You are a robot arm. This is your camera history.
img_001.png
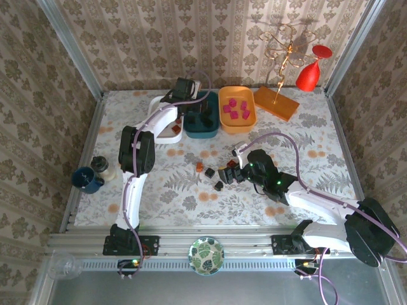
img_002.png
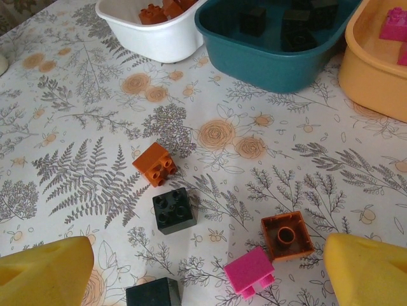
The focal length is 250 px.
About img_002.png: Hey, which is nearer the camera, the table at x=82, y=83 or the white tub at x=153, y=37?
the white tub
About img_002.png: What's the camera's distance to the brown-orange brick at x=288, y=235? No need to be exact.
19 centimeters
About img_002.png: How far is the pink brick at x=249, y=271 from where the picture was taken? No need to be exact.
17 centimeters
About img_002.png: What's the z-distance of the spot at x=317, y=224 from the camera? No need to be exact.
21 centimeters
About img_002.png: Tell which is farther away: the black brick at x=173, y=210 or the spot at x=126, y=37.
the spot at x=126, y=37
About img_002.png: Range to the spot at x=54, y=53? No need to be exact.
42 centimeters
